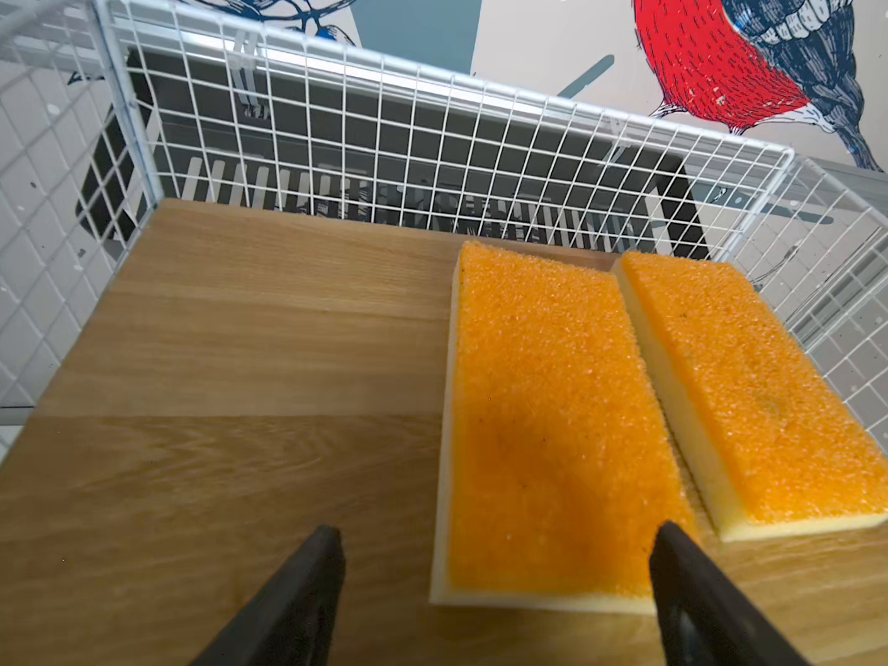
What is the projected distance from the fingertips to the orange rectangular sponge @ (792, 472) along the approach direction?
36 millimetres.
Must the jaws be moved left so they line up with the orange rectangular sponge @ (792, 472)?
No.
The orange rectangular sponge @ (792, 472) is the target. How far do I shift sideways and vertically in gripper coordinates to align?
Right by 98 millimetres and down by 21 millimetres.
